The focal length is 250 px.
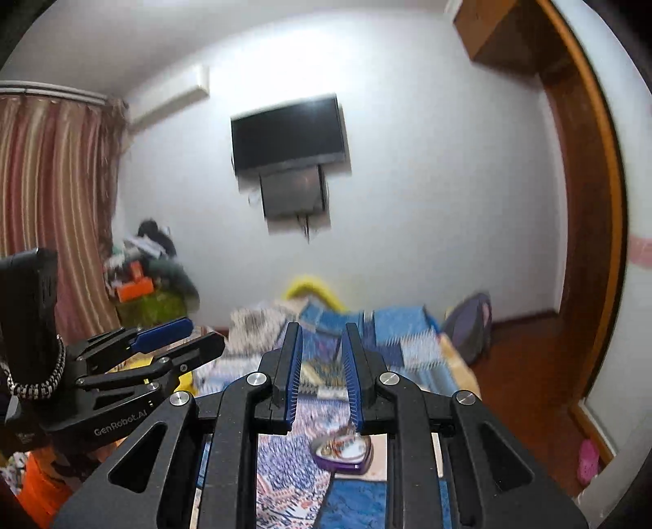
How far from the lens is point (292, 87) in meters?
1.388

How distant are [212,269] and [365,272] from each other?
1110mm

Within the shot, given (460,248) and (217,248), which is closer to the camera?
(460,248)

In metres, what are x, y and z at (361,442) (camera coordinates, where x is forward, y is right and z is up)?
(0.337, 0.071, -0.284)

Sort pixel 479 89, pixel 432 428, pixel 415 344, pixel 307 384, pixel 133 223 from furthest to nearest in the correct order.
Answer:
1. pixel 133 223
2. pixel 479 89
3. pixel 415 344
4. pixel 307 384
5. pixel 432 428

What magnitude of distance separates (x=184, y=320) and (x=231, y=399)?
6.01 inches

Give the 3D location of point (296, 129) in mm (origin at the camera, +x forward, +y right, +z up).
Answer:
(1396, -133, 876)

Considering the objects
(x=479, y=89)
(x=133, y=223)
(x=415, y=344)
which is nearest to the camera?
(x=415, y=344)

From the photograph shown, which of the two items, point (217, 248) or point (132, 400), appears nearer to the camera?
point (132, 400)

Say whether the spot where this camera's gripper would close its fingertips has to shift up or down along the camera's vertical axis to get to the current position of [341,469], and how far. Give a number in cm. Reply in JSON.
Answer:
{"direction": "down", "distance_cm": 27.2}

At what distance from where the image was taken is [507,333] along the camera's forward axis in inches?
57.31

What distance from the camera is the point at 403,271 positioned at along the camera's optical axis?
1.565m

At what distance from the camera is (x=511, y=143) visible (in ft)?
4.014

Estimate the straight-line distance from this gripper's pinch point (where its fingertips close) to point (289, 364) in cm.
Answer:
4.4

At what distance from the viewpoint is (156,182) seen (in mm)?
1692

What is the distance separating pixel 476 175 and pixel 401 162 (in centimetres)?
53.9

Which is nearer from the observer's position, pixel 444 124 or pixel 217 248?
pixel 444 124

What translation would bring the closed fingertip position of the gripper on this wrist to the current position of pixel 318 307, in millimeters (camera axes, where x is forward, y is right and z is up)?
(989, 2, -134)

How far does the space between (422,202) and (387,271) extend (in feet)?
1.630

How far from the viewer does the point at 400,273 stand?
157.3 cm

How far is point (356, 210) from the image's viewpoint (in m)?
1.530

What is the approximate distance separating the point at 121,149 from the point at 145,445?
272.3cm

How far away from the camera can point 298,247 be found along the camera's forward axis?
1.640m

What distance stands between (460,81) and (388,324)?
5.643ft

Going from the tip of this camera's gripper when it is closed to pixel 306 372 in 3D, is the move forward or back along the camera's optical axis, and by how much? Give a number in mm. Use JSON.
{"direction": "forward", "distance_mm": 418}

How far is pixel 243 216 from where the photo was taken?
1.650m

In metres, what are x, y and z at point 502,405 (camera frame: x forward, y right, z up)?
(0.882, 0.939, -0.698)
